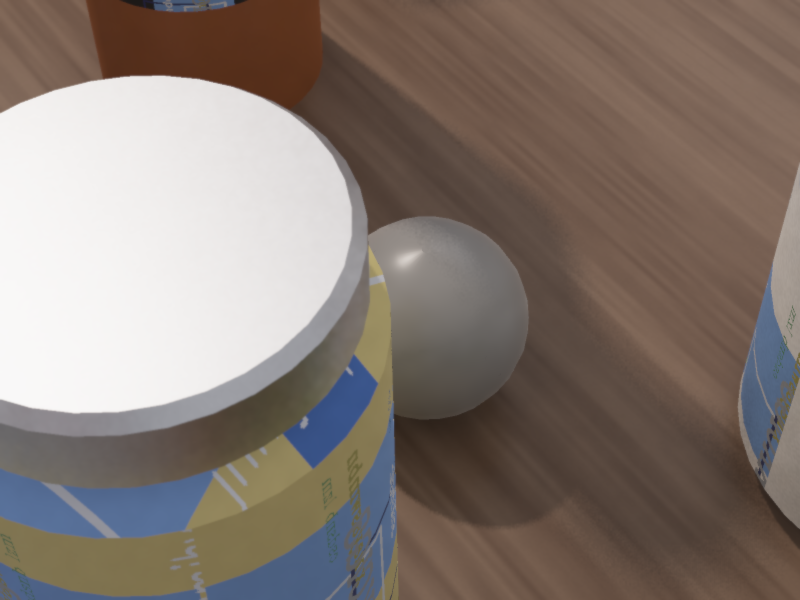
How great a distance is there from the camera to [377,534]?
0.221 m

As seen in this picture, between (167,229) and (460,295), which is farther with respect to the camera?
(460,295)

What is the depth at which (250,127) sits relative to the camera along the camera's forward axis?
0.201 metres

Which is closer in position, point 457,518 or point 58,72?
point 457,518

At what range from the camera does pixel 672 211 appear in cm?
35.7

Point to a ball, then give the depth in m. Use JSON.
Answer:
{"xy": [449, 315], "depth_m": 0.287}

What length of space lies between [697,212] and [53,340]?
0.708 feet

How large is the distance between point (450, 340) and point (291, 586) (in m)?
0.094

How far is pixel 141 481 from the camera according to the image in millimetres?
177

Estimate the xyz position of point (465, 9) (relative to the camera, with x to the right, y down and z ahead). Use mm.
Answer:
(18, -82, 410)

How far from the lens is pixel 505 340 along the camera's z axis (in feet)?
0.966

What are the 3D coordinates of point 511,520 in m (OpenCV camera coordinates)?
(0.023, 0.045, 0.301)

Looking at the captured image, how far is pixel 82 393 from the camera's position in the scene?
17.1cm

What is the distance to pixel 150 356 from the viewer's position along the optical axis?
175 millimetres

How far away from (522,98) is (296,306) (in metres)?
0.217

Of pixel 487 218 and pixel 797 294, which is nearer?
pixel 797 294

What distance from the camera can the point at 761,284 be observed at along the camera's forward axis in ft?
1.121

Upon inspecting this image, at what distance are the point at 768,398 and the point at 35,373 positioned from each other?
161 mm
